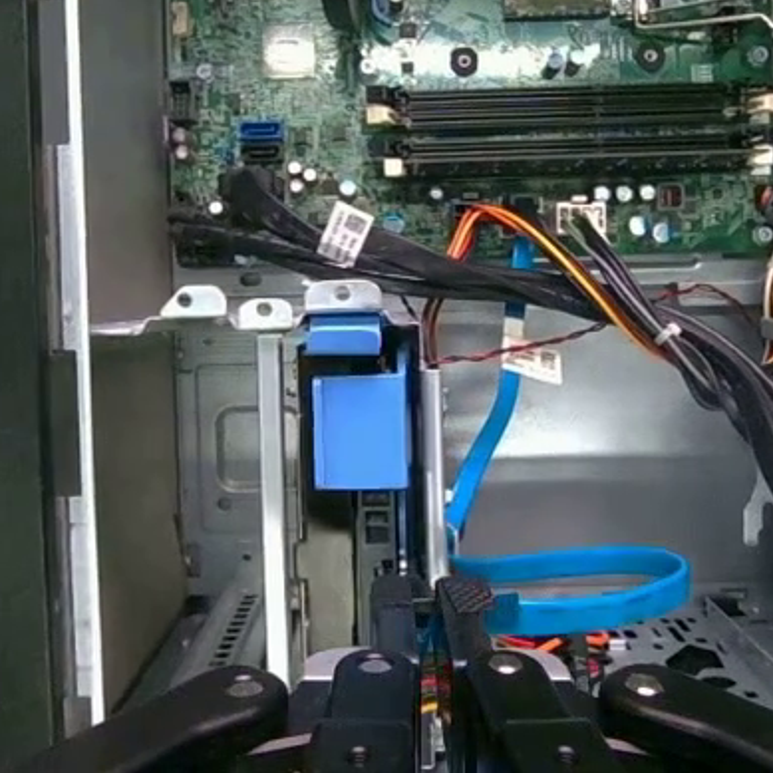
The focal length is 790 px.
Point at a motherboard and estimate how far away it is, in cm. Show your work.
Position in the image: (408, 32)
Opposite edges: (169, 38), (772, 38)
Size in the image = 772 - 169 = 603 px
Actual size ≈ 24.5 cm
Depth = focal length × actual size / size in the image = 790 × 24.5 / 603 = 32.1 cm
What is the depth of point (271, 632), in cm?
18.5
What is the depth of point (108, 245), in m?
0.239
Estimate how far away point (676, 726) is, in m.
0.101
